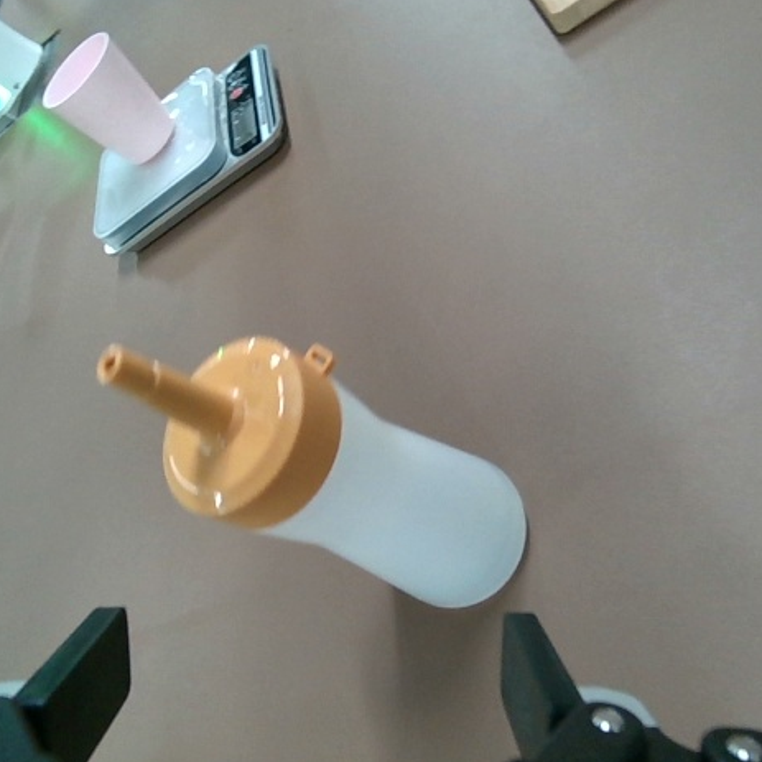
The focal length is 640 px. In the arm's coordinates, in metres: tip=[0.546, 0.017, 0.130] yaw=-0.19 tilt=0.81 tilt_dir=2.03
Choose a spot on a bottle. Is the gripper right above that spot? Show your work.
Bottle: at (359, 489)
Where the gripper would land: (509, 662)
Gap right in the image ≈ 0.005 m, ignoring height (the point only appears left of the landing spot because of the viewpoint)
Gap up in the image ≈ 0.040 m
Image right, in the arm's axes = (cos(yaw), sin(yaw)) = (cos(-0.19), sin(-0.19)) = (0.982, -0.189)
Image up, in the arm's axes = (-sin(yaw), cos(yaw)) = (0.189, 0.982)
Move = gap right × image right + gap up × image up = 0.005 × (0.982, -0.189) + 0.040 × (0.189, 0.982) = (0.012, 0.038) m
Target = tip + move = (0.546, 0.017) + (0.012, 0.038) = (0.558, 0.055) m
Length of the move = √(0.012² + 0.038²) = 0.040 m
Lined up (within 0.02 m)? 0.040 ≥ 0.02, so no
